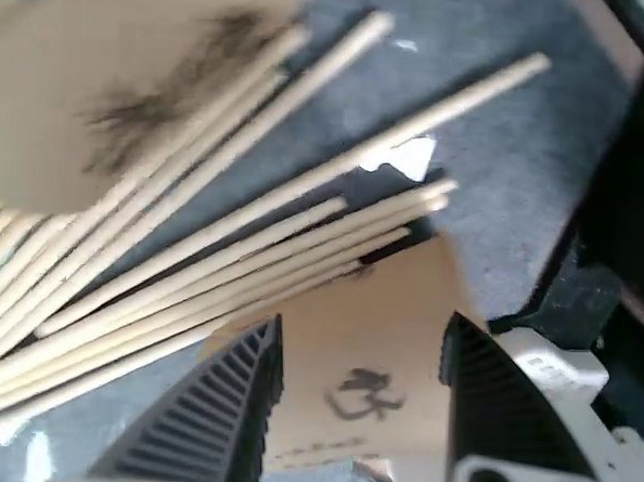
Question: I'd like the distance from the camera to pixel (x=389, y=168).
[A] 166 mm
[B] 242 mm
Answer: A

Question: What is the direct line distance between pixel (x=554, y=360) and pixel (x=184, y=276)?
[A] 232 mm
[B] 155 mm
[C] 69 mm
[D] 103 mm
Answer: B

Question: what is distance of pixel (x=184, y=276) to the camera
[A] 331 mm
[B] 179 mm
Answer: B

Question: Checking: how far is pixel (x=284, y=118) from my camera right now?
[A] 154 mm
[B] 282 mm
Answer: A

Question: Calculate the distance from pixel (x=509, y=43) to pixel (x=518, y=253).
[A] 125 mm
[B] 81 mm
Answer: B

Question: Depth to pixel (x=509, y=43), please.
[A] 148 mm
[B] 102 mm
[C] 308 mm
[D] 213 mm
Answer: A

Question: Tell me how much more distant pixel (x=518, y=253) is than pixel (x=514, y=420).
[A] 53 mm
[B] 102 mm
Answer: B

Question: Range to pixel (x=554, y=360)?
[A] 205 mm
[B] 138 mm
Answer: A

